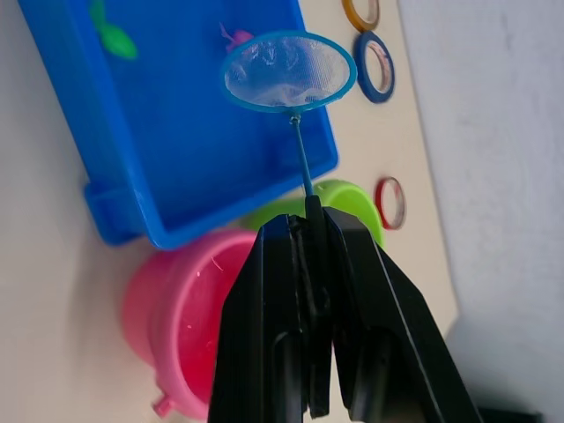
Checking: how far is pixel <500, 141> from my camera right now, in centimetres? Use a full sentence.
The camera sees pixel <500, 141> at a depth of 61.6 cm.

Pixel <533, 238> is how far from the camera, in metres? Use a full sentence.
Seen from the camera, pixel <533, 238> lies at a depth of 0.637 m.

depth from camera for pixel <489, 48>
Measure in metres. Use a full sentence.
The distance from the camera to pixel <489, 48> is 0.579 m.

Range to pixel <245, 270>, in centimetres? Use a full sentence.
Pixel <245, 270> has a depth from the camera of 6.8 cm.

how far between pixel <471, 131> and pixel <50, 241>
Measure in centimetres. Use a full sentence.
The vector from pixel <471, 131> to pixel <50, 241> has a length of 67.6 cm.

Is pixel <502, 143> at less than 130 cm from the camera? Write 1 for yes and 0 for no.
1

